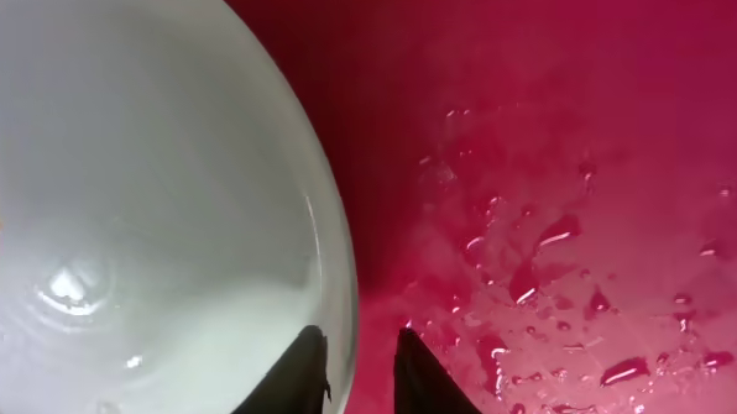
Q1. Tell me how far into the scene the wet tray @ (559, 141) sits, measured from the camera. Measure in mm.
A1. Approximately 102 millimetres

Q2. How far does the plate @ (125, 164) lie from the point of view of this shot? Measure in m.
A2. Approximately 0.112 metres

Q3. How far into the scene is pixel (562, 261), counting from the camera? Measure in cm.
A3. Approximately 10.8 centimetres

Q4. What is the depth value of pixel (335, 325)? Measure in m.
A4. Approximately 0.109 metres

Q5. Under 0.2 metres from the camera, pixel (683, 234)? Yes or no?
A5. Yes

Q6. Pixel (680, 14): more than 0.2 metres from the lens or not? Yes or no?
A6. No

